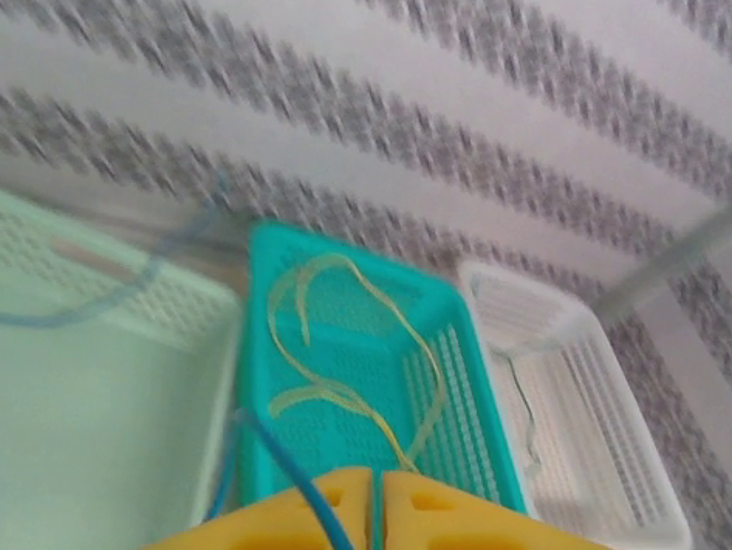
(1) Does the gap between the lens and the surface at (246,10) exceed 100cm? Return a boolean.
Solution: false
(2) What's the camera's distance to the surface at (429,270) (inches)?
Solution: Its depth is about 32.4in.
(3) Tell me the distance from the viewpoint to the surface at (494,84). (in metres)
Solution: Depth: 0.596m.
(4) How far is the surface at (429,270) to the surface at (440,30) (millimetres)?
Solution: Best guess: 357mm.
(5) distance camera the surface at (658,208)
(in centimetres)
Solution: It's about 82.2cm away.
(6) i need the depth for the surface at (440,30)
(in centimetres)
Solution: About 53.5cm from the camera.
